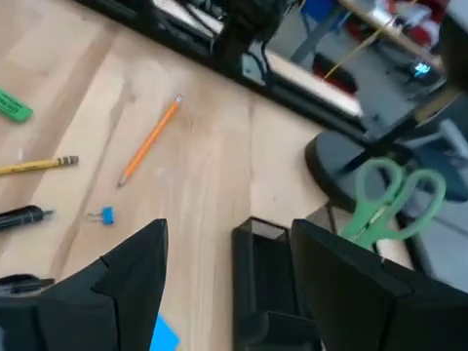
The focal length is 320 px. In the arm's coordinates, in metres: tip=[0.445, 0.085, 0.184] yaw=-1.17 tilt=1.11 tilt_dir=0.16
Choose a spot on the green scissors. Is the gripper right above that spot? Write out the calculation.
Green scissors: pixel (367, 229)
Where the gripper would land: (106, 343)
Offset right in the image ~ 0.214 m
Offset up in the image ~ 0.100 m
Image right, in the arm's axes = (cos(yaw), sin(yaw)) = (cos(-1.17), sin(-1.17)) = (0.390, -0.921)
Image up, in the arm's axes = (-sin(yaw), cos(yaw)) = (0.921, 0.390)
Move = offset right * image right + offset up * image up = 0.214 * (0.390, -0.921) + 0.100 * (0.921, 0.390) = (0.176, -0.158) m
Goal = tip + move = (0.445, 0.085) + (0.176, -0.158) = (0.621, -0.073) m
Distance to move = sqrt(0.176**2 + (-0.158)**2) = 0.237 m
Lined up (within 0.02 m)? 0.237 >= 0.02, so no
